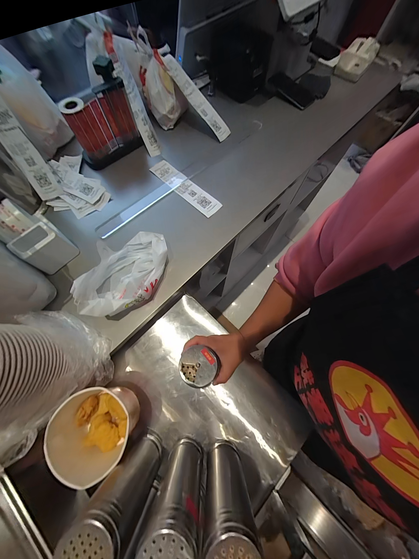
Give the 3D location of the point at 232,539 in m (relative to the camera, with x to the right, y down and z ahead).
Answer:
(0.023, 0.260, 0.192)

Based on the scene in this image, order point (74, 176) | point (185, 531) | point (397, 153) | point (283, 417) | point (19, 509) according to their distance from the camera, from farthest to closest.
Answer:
point (74, 176), point (283, 417), point (19, 509), point (185, 531), point (397, 153)

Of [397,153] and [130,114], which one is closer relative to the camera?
[397,153]

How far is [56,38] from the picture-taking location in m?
0.54

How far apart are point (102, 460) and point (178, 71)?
0.91 metres

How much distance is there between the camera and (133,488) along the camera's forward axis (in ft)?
0.88

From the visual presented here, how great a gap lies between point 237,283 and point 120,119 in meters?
1.07

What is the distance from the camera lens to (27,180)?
0.46 metres

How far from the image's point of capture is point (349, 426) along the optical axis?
8.39 inches

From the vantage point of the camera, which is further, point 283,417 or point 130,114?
point 130,114

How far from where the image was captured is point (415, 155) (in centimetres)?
16.4

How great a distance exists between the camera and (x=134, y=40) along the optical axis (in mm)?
508

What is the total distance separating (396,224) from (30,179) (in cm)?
69.4

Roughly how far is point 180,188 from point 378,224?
46.4 cm

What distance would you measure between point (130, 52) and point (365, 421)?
88.4cm

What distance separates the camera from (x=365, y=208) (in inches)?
7.61

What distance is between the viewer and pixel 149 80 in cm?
54.2

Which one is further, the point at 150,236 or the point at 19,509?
the point at 150,236

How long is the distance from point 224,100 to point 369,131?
151.7 cm

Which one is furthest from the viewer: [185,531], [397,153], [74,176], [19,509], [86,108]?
[74,176]

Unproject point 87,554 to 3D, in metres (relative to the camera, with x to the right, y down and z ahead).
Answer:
(-0.119, 0.269, 0.188)

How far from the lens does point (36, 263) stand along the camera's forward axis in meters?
0.40

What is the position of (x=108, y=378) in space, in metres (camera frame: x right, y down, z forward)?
(-0.202, 0.198, 0.385)
